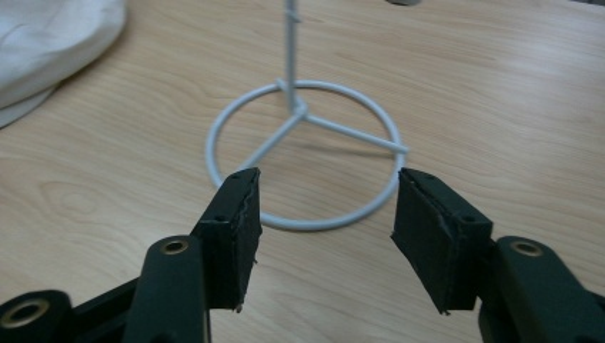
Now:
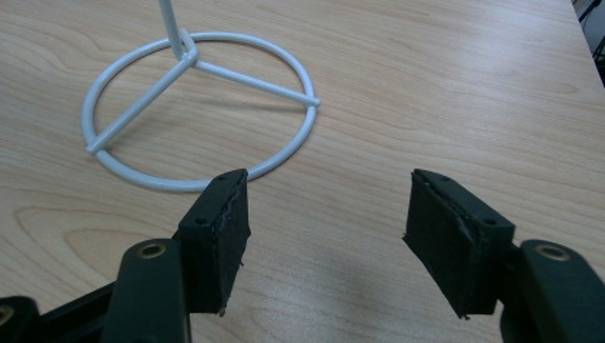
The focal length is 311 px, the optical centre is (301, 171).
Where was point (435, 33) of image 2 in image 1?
[504, 79]
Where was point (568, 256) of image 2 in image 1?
on the gripper
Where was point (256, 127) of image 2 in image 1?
[352, 172]
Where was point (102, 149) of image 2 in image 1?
hidden
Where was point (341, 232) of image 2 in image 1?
hidden
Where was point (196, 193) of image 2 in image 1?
[310, 232]
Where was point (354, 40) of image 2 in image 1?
[428, 87]
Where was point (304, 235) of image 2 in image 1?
[408, 273]
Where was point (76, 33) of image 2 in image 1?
[187, 81]
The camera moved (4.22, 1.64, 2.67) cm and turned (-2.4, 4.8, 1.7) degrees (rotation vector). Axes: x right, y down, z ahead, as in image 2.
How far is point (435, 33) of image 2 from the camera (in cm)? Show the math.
In image 1: (504, 79)
Lens distortion: small
Without the rotation = (504, 79) rotated by (2.4, -4.8, -1.7) degrees = (468, 64)
Disparity in x = 468 - 435 = 33 px
Pixels from centre = 468 - 301 = 167 px
Depth = (focal length · move right - pixels from centre · move ahead) / disparity = (311 · 4.22 - 167 · 2.67) / 33 = (1312.42 - 445.89) / 33 = 866.53 / 33 = 26.3 cm
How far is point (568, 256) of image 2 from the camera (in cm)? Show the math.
In image 1: it moves with the camera, so can't triangulate
Estimated depth ≈ 6.3 cm
